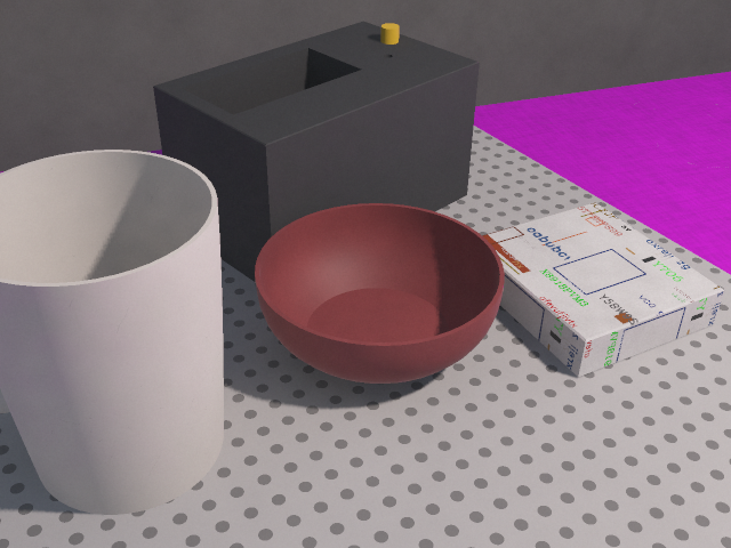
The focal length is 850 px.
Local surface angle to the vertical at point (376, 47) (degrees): 89
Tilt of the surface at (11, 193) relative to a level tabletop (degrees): 88
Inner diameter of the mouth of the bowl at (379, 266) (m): 0.100
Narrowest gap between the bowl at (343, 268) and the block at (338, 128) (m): 0.004
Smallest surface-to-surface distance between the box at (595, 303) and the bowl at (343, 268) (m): 0.013
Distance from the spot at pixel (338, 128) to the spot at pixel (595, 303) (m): 0.137
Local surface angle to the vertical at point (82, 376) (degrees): 3
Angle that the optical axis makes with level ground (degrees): 35
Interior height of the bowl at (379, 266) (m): 0.034
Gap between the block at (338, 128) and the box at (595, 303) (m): 0.050
